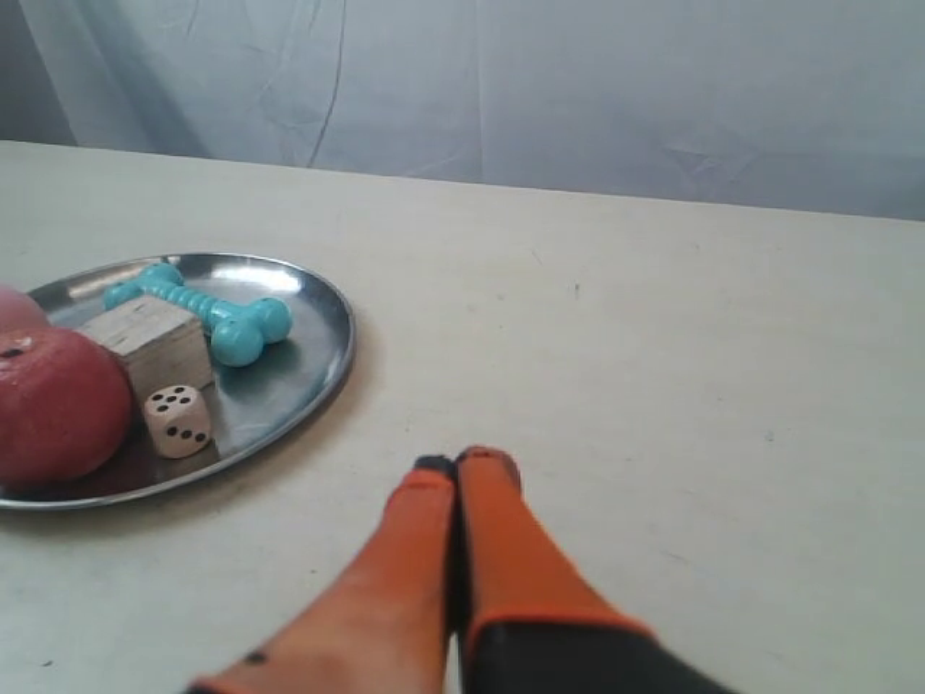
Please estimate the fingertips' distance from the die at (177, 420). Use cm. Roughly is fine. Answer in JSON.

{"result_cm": 30}

